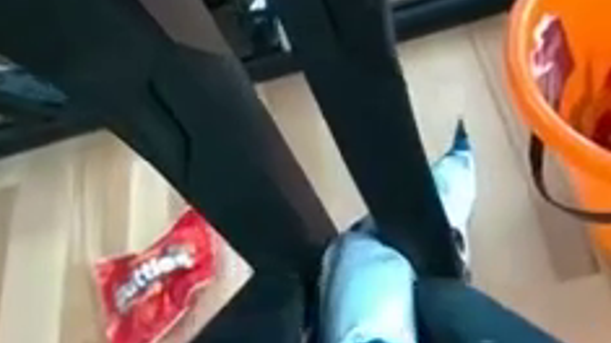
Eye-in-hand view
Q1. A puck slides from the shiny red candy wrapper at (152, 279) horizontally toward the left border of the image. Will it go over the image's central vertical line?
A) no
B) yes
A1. A

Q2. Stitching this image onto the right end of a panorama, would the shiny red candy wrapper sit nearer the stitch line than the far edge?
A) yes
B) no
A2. A

